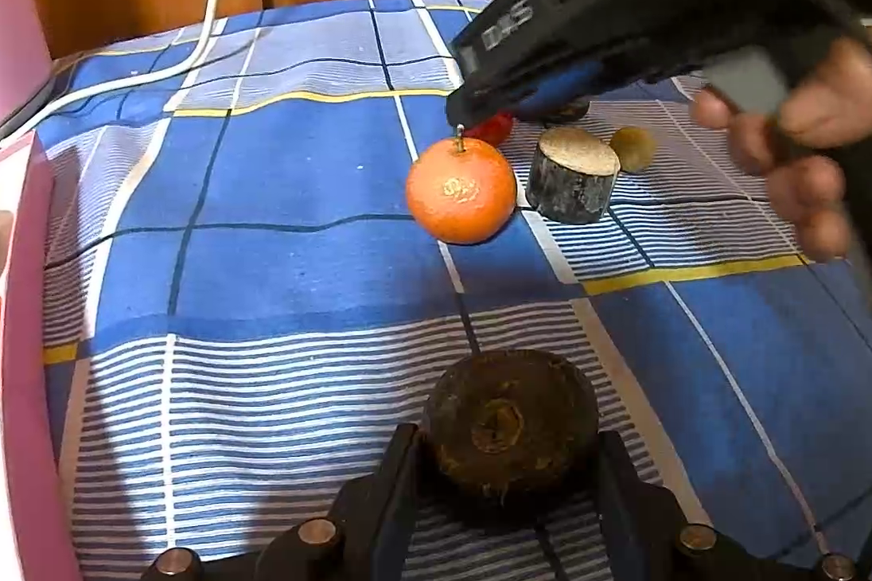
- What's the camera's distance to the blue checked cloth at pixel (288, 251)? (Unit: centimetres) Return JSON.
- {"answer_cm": 15.8}
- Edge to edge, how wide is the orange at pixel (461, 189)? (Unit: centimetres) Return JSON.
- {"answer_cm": 3.8}
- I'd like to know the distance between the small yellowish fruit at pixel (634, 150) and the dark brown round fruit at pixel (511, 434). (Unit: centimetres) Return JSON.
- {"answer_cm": 16.7}
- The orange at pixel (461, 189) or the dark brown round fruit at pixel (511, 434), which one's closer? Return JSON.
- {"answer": "dark brown round fruit"}
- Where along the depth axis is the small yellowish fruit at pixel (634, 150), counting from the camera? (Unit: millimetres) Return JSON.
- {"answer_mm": 221}
